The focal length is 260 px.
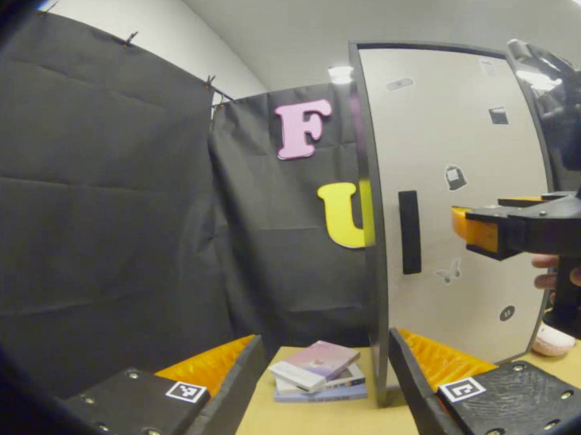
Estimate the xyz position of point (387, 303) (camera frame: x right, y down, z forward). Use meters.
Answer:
(0.183, 0.194, 0.445)

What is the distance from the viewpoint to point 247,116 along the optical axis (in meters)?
1.449

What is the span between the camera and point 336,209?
121.7cm

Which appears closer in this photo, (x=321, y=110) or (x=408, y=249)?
(x=408, y=249)

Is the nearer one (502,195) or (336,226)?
(502,195)

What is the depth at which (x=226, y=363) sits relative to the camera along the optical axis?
0.105m

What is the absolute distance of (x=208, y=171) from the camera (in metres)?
1.361

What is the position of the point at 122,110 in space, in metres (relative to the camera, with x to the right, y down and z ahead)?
(-0.725, -0.484, 0.812)

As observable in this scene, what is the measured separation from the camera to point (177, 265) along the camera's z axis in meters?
1.022

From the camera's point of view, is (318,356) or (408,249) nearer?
(408,249)

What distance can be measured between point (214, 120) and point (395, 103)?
1296 millimetres

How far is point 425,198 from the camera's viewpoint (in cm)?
43.1

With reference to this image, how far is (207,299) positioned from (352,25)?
315.2 centimetres

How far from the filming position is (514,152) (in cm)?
38.0

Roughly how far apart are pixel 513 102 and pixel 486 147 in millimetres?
191

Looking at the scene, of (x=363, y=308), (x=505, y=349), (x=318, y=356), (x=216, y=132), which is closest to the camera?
(x=505, y=349)

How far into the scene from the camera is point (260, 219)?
1.283 meters

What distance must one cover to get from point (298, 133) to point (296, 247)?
28.05 inches

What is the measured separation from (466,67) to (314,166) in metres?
0.956

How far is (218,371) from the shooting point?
0.095m

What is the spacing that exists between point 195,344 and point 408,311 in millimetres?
967

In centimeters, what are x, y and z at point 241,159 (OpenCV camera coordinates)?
(-27.8, -35.7, 135.9)

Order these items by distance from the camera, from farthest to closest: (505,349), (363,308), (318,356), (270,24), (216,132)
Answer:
1. (270,24)
2. (216,132)
3. (363,308)
4. (318,356)
5. (505,349)
